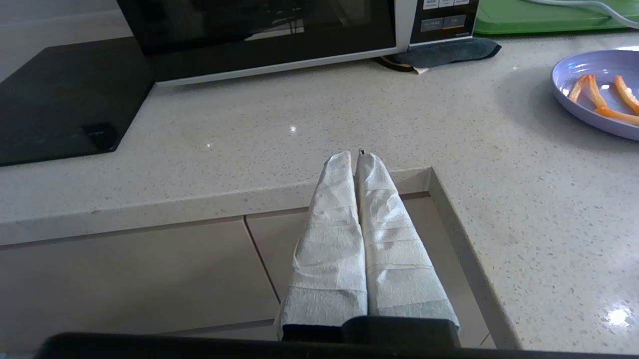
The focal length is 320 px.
Of the surface at (485, 257) and the surface at (136, 114), the more remote from the camera is the surface at (136, 114).
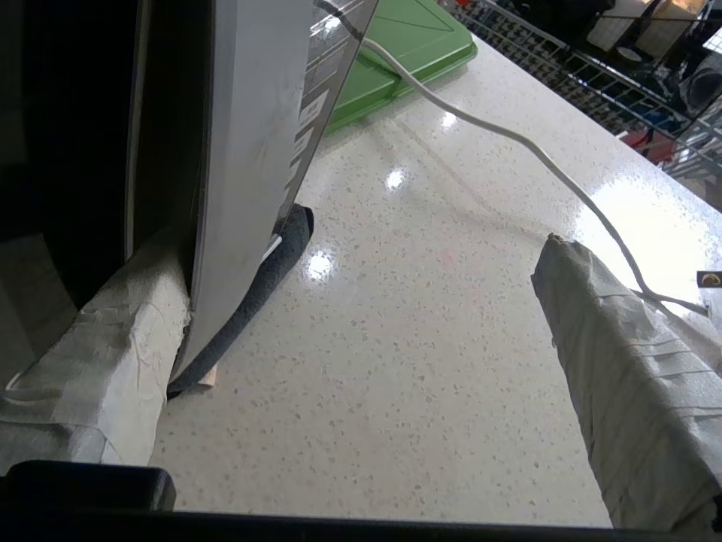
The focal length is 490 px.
Of the surface at (596, 135) and the surface at (683, 298), the more remote from the camera is the surface at (596, 135).
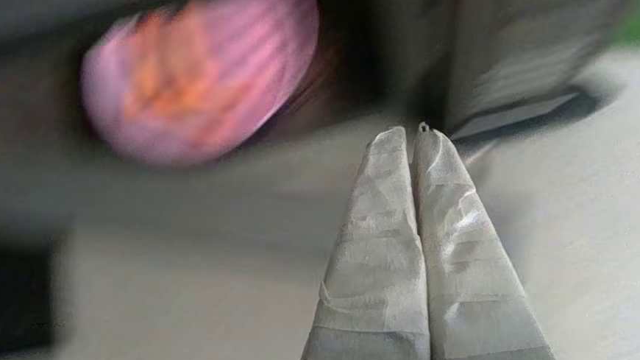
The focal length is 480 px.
Of the surface at (479, 132) and the surface at (62, 174), the more remote from the camera is the surface at (62, 174).
